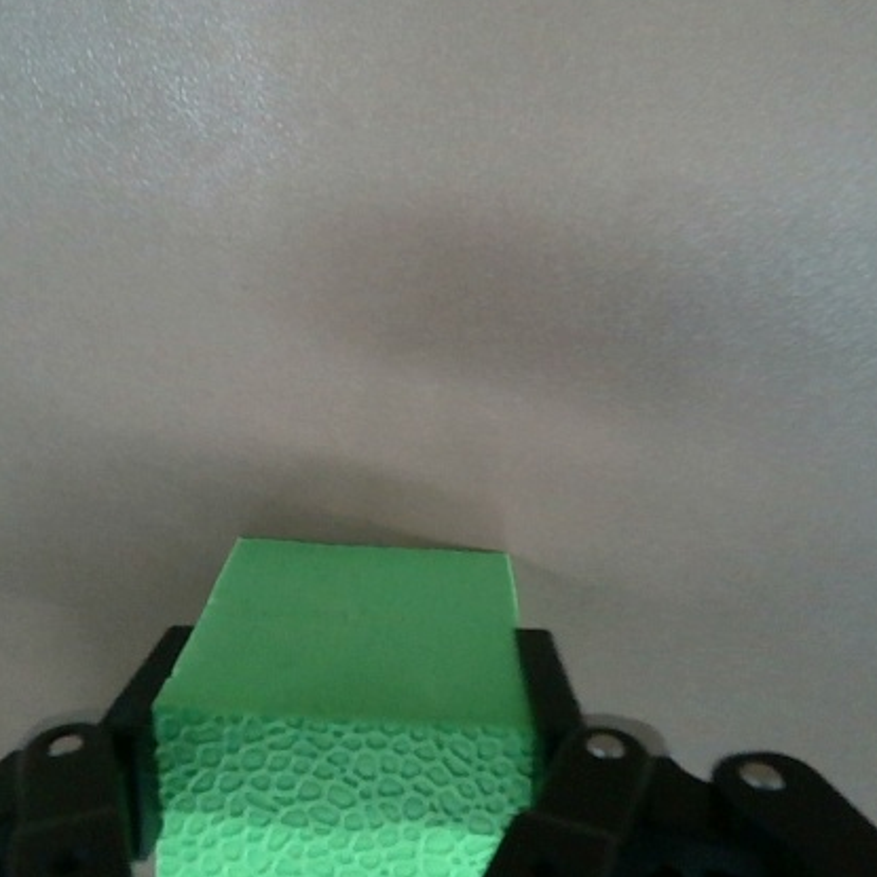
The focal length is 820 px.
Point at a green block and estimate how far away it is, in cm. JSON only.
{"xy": [343, 706], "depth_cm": 12.6}
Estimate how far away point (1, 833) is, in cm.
10.4
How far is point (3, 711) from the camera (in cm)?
19.4
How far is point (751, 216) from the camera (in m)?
0.163
